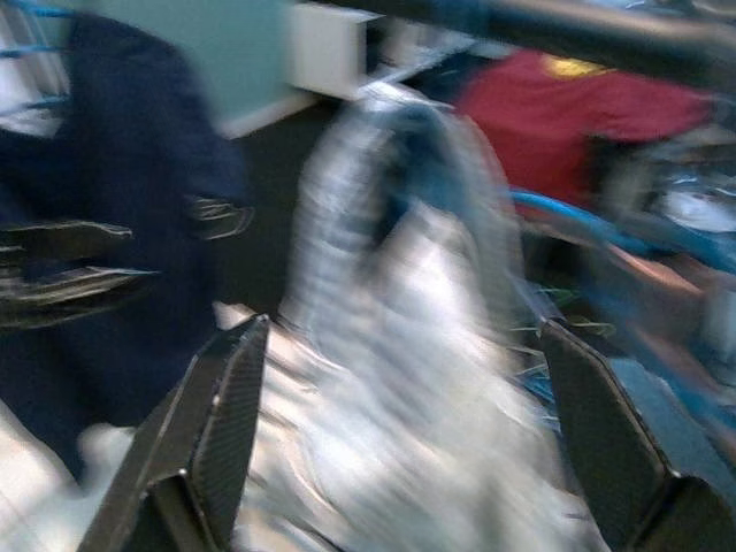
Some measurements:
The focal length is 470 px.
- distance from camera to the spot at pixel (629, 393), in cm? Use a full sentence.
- The z-distance from the camera to the spot at pixel (629, 393) is 7.7 centimeters.
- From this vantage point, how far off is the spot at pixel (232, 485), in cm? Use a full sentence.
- Seen from the camera, the spot at pixel (232, 485) lies at a depth of 8.1 centimeters.
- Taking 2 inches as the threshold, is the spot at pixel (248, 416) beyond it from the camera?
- Yep
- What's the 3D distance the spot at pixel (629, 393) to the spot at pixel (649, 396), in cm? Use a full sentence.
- The spot at pixel (629, 393) and the spot at pixel (649, 396) are 0.3 centimeters apart.
